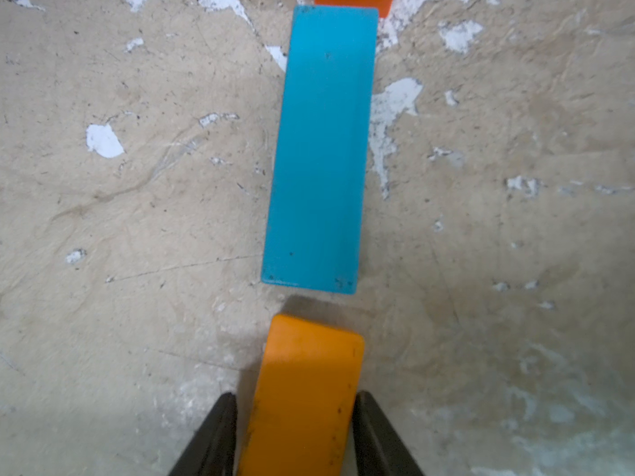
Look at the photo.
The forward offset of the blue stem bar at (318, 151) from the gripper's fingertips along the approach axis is 35 millimeters.
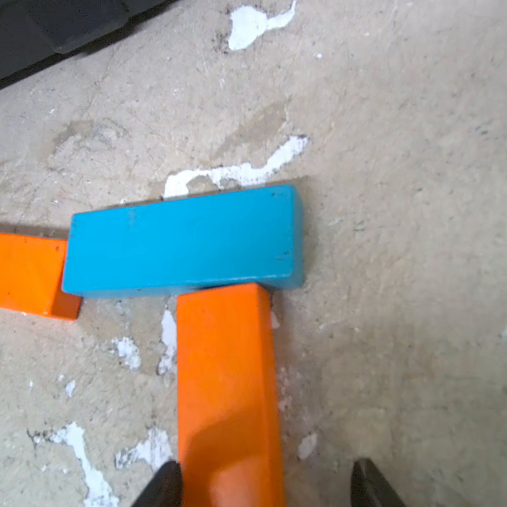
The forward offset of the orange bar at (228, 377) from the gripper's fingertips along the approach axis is 16 millimeters.
